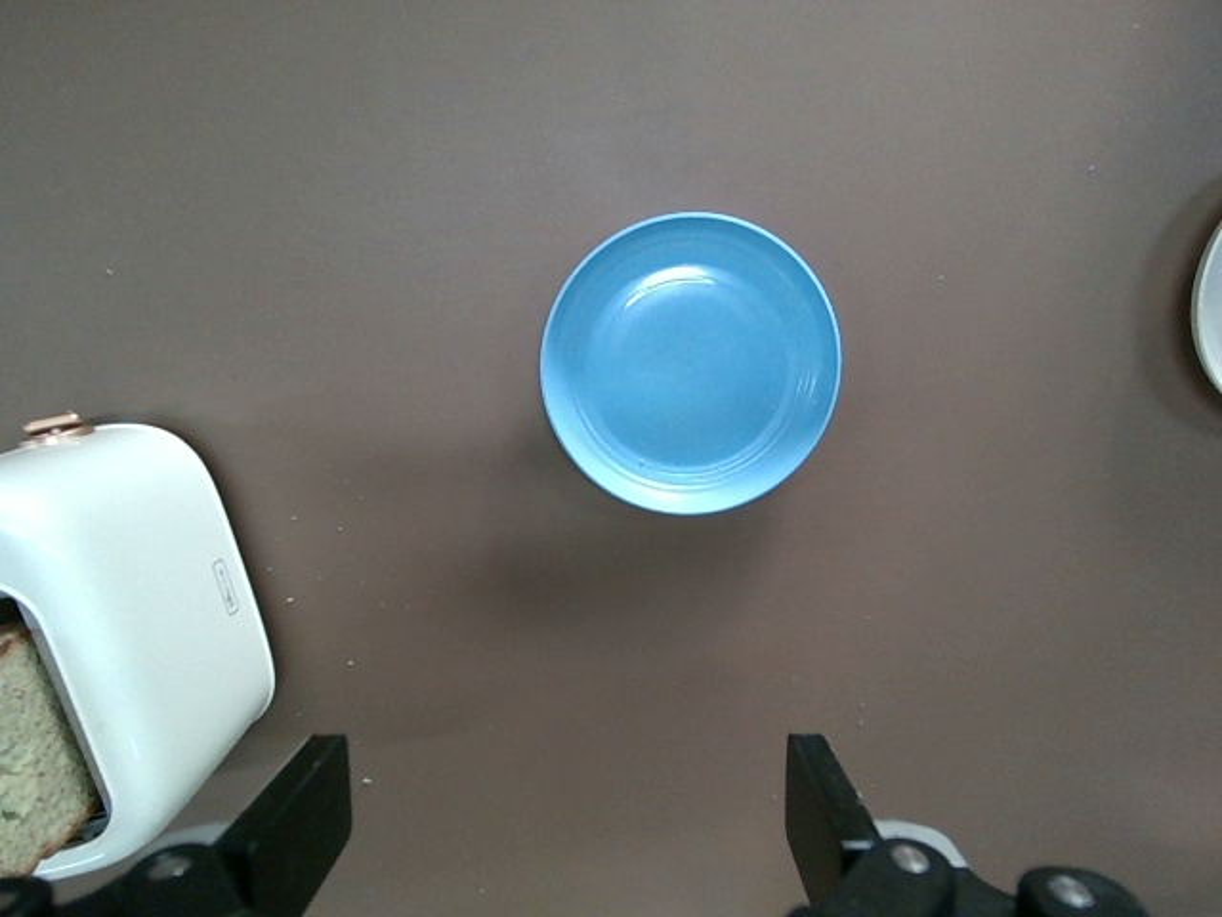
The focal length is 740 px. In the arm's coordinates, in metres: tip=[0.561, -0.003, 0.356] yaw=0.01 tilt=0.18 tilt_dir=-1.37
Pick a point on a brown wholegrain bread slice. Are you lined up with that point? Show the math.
Brown wholegrain bread slice: pixel (39, 765)
Spot straight below the gripper: (584, 424)
Gap right in the picture ≈ -0.272 m
Gap up in the picture ≈ -0.131 m
Picture right, in the arm's axes = (cos(yaw), sin(yaw)) = (cos(0.01), sin(0.01)) = (1.000, 0.010)
Picture up, in the arm's axes = (-sin(yaw), cos(yaw)) = (-0.010, 1.000)
Move = gap right * picture right + gap up * picture up = -0.272 * (1.000, 0.010) + (-0.131) * (-0.010, 1.000) = (-0.271, -0.134) m
New position = tip + move = (0.561, -0.003) + (-0.271, -0.134) = (0.290, -0.137) m
Distance to move = sqrt((-0.271)^2 + (-0.134)^2) = 0.302 m
Lined up (within 0.02 m)? 0.302 >= 0.02, so no
